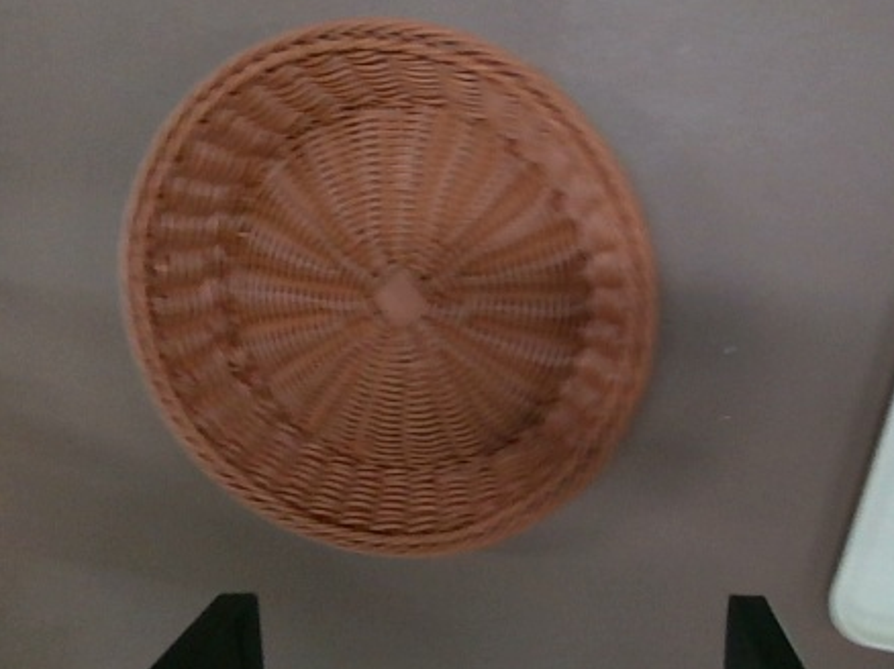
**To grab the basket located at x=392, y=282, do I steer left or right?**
left

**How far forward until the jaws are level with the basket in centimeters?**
31.3

